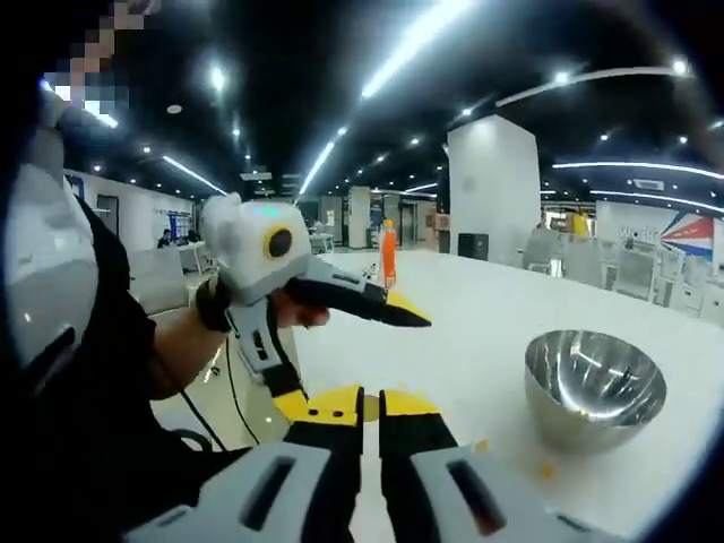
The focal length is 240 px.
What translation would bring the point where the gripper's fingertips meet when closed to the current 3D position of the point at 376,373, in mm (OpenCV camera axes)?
(-8, 100, 218)

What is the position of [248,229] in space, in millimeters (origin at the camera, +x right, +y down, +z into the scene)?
(-90, -31, 152)

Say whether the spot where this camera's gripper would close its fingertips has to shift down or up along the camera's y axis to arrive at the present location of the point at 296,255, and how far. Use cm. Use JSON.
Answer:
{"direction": "up", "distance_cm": 7.0}

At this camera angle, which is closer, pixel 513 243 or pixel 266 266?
pixel 266 266

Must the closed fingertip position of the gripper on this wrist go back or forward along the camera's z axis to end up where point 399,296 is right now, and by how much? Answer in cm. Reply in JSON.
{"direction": "forward", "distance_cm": 9.4}

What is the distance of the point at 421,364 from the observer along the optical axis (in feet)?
1.199

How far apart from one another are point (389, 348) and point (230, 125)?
422.1cm

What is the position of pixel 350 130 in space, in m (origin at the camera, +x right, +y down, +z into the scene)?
(-0.415, -2.491, 3.627)

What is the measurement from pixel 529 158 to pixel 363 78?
261.3 centimetres

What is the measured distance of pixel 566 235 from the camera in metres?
1.754

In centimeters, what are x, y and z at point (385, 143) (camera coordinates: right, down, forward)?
(21.9, -251.8, 413.3)

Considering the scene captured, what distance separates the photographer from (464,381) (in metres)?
0.310

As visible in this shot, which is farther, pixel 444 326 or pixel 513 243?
pixel 513 243

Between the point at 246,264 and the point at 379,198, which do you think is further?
the point at 379,198

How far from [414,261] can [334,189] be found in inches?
203.50

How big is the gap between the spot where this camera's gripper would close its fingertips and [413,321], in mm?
94

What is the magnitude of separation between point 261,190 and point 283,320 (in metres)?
6.809

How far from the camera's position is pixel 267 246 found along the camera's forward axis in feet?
0.527

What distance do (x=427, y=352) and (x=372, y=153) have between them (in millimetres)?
5061

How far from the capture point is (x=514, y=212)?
106.58 inches

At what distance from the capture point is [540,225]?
7.331 feet

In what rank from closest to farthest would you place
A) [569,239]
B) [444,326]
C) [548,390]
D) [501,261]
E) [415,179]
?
[548,390]
[444,326]
[569,239]
[501,261]
[415,179]

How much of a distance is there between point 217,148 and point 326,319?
16.874 feet

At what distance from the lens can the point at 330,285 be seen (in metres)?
0.217

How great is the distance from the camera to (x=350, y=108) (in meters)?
2.875

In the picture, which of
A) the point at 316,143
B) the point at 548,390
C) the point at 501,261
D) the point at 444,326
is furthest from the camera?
the point at 316,143

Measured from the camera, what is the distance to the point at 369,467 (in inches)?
6.94
